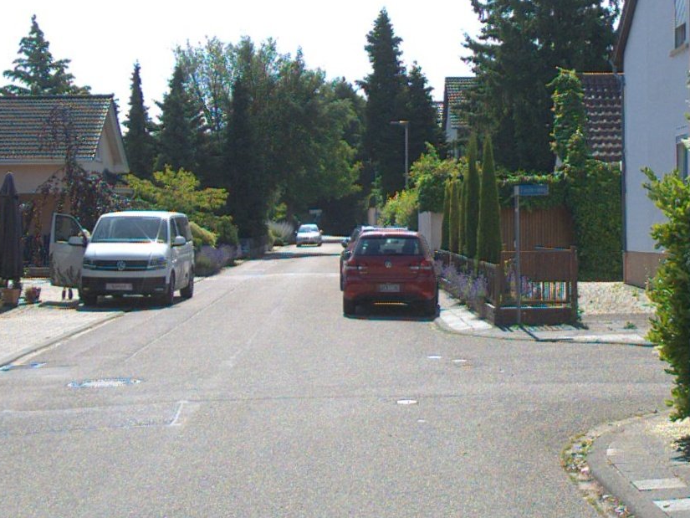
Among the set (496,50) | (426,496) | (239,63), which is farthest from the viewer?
(239,63)

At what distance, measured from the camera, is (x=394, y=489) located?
27.0ft

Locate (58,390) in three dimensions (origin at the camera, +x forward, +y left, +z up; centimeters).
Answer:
(1413, 295, -129)

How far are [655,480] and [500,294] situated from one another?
13586mm

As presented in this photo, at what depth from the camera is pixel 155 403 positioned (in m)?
12.6

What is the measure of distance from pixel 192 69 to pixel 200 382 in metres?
61.7

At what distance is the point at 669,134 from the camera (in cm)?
2671

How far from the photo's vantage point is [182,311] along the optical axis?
26.5m

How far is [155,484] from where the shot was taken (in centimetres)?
831

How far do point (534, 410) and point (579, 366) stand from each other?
13.0 feet

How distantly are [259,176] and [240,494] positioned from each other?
63.7 meters

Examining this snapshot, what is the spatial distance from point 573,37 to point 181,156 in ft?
65.0

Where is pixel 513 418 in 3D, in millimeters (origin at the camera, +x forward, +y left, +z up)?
(10964, -1370, -1243)

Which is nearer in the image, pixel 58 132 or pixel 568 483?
pixel 568 483

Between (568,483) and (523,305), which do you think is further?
(523,305)

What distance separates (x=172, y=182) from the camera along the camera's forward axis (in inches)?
2197

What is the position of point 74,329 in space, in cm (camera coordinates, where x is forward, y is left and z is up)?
(2310, 456, -112)

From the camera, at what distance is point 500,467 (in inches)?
347

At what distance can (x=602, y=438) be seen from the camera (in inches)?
387

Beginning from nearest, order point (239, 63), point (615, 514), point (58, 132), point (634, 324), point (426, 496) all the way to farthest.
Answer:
point (615, 514)
point (426, 496)
point (634, 324)
point (58, 132)
point (239, 63)

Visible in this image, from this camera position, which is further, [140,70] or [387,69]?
[387,69]

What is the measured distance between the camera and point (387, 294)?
967 inches

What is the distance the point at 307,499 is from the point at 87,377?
26.5 ft
